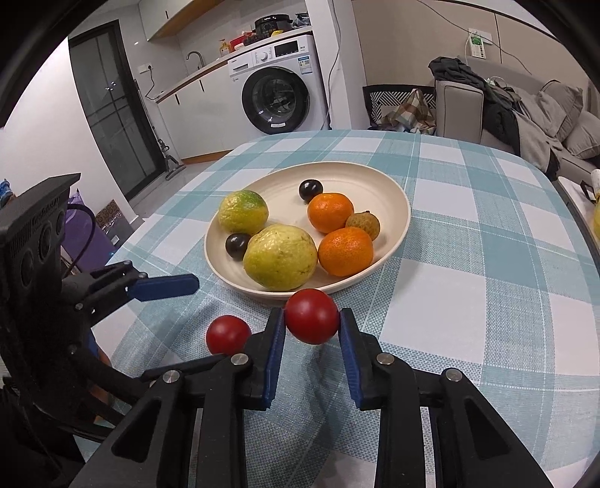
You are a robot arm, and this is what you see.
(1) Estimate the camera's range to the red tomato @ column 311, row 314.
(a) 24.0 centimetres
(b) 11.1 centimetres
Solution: (b)
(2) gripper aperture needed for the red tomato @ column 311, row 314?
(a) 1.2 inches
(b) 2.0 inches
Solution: (a)
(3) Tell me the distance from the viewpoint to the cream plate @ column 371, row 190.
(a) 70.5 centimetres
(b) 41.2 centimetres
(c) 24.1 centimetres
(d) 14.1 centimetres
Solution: (c)
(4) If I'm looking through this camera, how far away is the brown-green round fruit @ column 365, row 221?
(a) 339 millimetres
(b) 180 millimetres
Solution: (b)
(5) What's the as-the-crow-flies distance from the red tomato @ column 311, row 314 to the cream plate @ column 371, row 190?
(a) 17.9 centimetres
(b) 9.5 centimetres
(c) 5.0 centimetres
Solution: (a)
